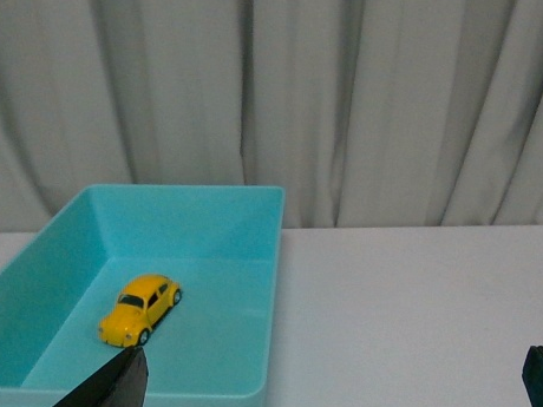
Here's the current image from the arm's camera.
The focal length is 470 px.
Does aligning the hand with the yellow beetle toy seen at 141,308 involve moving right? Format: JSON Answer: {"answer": false}
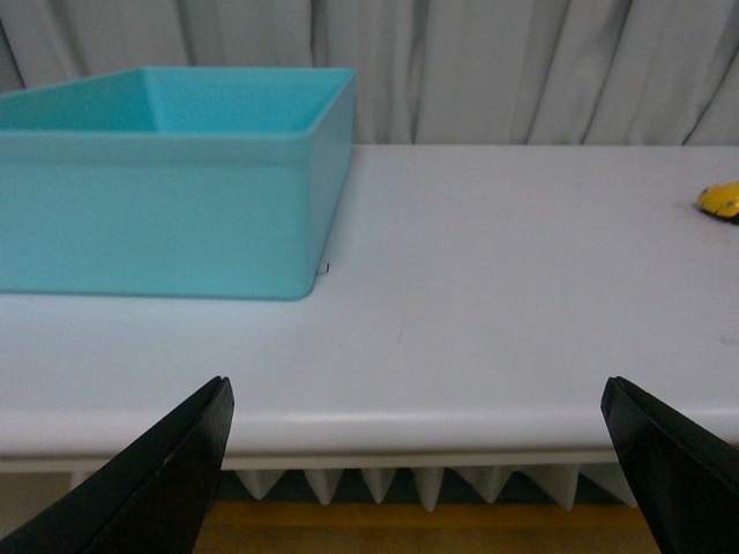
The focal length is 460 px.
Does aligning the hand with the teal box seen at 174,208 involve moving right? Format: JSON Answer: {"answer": false}
